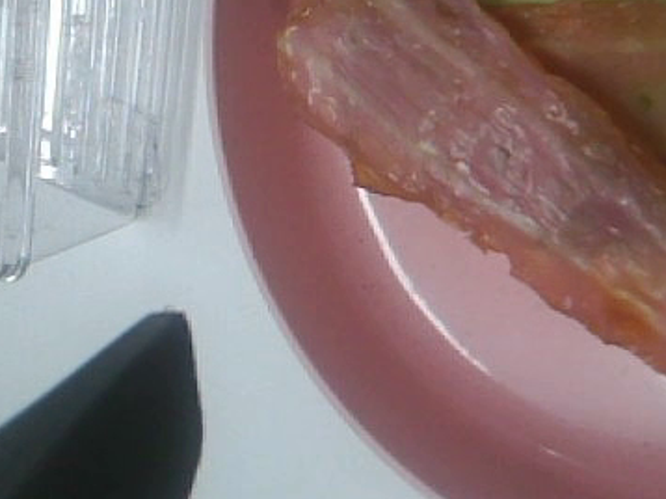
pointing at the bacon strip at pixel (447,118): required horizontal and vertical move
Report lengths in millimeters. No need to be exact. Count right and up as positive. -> -2, 4
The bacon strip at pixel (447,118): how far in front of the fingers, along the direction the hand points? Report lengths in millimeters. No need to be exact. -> 80
